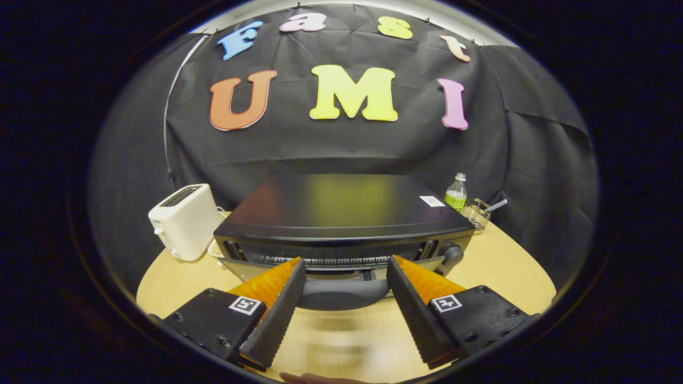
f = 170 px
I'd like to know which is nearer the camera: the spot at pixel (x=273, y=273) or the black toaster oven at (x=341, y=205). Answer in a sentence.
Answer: The spot at pixel (x=273, y=273) is closer to the camera.
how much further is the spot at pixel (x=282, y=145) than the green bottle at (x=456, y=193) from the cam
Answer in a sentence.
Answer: My estimate is 20.6 centimeters.
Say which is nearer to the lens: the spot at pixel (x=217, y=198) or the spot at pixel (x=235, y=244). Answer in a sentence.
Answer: It's the spot at pixel (x=235, y=244).
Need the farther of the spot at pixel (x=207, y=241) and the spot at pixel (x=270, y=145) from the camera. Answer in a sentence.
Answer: The farther one is the spot at pixel (x=270, y=145).
